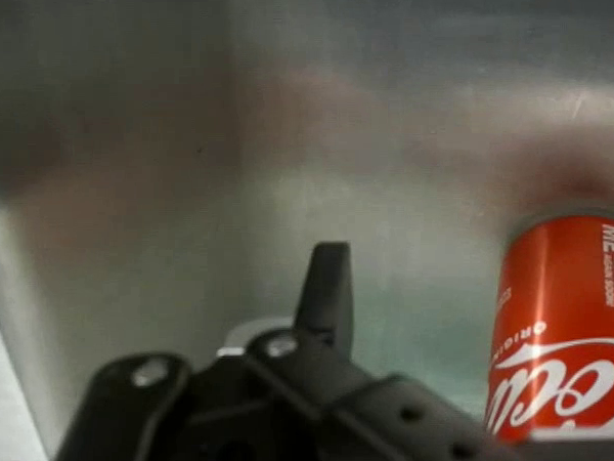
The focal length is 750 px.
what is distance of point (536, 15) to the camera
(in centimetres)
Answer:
20.3 cm.
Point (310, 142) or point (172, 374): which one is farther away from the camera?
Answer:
Point (310, 142).
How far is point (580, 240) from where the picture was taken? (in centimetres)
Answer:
22.8 cm.
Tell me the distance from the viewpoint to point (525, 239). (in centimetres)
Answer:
24.3 cm.
